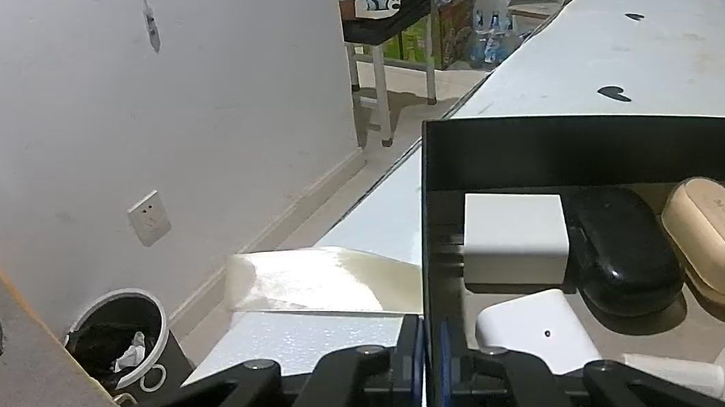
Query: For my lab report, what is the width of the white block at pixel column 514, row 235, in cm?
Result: 4.9 centimeters
